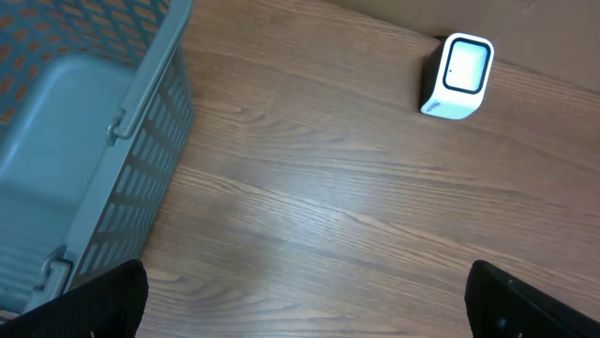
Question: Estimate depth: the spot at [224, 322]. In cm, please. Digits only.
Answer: 46.0

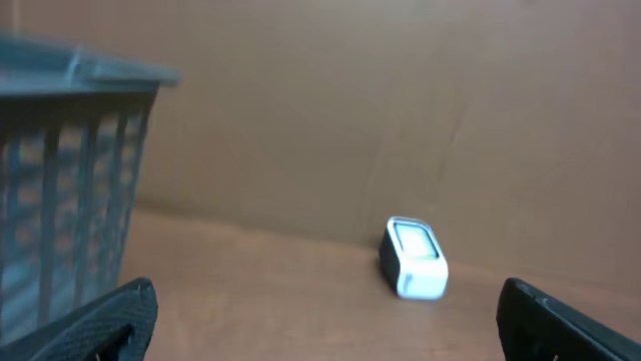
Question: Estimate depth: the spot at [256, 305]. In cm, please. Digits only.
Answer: 44.2

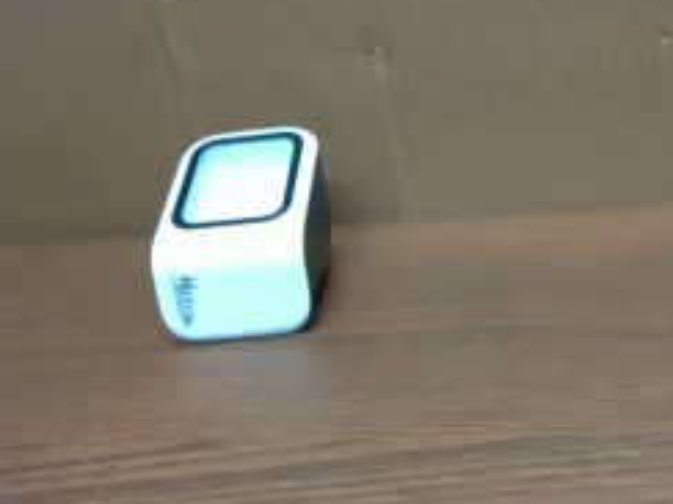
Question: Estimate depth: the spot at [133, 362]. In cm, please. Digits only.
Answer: 54.6

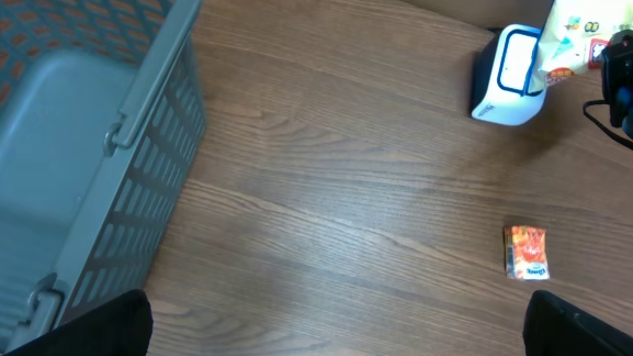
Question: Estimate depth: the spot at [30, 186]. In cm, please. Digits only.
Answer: 46.5

